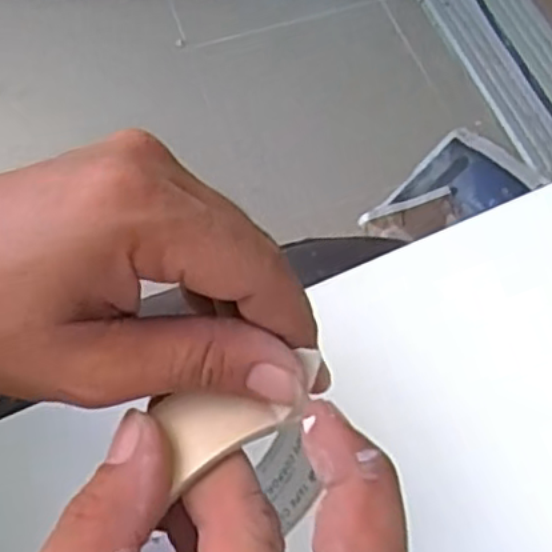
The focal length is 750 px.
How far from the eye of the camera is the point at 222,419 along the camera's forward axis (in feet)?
0.749

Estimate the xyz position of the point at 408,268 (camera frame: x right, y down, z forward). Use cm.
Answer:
(6.2, -0.5, 37.0)

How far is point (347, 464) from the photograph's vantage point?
18.6 cm

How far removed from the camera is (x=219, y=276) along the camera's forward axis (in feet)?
0.686

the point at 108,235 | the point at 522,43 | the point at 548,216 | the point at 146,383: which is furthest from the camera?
the point at 522,43

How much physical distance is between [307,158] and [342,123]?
70 mm

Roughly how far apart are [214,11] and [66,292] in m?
0.927

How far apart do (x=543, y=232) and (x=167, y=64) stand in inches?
31.38

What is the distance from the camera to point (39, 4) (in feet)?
3.508

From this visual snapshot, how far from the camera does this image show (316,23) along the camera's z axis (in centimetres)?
105.3

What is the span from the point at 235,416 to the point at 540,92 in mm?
932

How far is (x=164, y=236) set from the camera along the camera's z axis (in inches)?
7.87

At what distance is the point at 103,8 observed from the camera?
1059mm

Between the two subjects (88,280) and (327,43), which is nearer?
(88,280)

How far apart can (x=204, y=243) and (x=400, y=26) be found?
0.945 metres

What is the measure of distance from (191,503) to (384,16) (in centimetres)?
96.4

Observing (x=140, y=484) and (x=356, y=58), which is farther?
(x=356, y=58)

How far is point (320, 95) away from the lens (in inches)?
41.62

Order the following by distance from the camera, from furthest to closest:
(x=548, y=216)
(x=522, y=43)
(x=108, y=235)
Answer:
(x=522, y=43)
(x=548, y=216)
(x=108, y=235)

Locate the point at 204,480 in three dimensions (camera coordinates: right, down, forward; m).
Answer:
(-0.021, 0.057, 0.220)

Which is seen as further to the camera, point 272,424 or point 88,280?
point 272,424

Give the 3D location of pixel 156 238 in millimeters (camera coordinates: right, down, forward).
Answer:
(-32, -10, 199)

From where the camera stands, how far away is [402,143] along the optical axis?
1.029 metres
